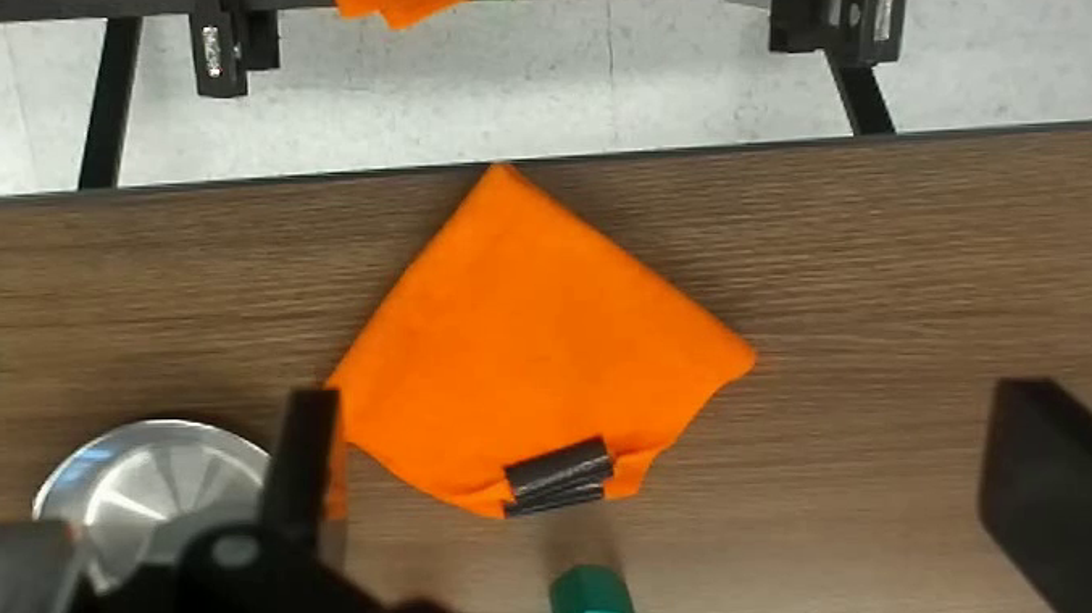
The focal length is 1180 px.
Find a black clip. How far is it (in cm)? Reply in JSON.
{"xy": [562, 475], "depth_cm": 56.3}
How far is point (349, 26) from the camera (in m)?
1.153
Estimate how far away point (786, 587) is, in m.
0.611
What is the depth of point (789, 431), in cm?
58.2
